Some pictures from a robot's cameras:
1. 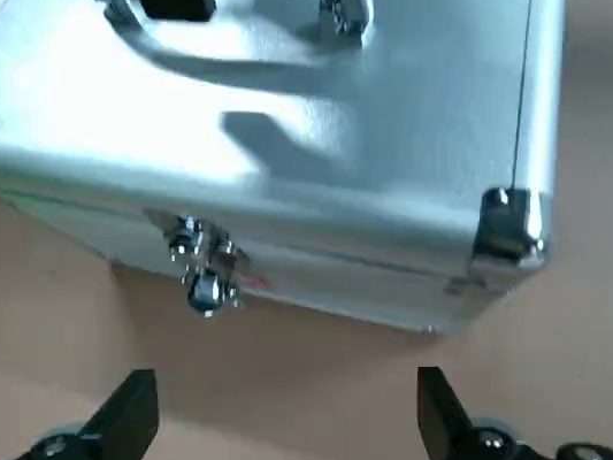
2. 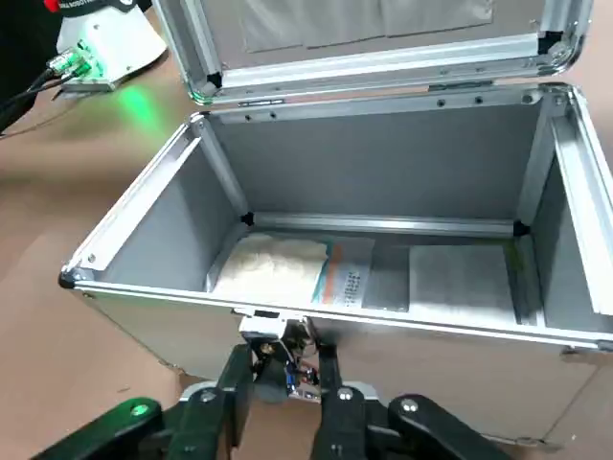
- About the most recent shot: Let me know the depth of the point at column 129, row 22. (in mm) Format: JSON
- {"value_mm": 661}
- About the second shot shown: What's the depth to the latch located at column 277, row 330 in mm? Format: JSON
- {"value_mm": 139}
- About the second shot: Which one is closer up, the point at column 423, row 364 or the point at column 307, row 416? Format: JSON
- {"value": "point at column 423, row 364"}
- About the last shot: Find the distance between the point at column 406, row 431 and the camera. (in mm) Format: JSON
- {"value_mm": 96}
